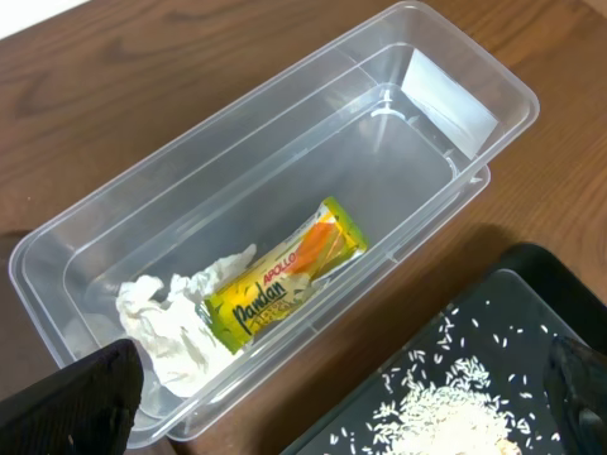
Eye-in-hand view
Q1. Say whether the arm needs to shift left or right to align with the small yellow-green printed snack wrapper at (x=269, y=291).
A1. left

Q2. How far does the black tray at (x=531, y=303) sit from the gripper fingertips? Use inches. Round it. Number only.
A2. 11

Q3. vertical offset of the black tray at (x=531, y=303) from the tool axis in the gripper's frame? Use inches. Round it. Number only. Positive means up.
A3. -5

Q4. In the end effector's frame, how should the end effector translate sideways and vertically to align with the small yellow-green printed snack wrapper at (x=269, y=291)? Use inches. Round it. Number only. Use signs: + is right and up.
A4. (-2, -4)

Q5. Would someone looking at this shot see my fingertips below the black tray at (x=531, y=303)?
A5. yes

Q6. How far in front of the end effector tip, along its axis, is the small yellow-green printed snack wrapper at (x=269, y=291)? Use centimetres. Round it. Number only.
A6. 18

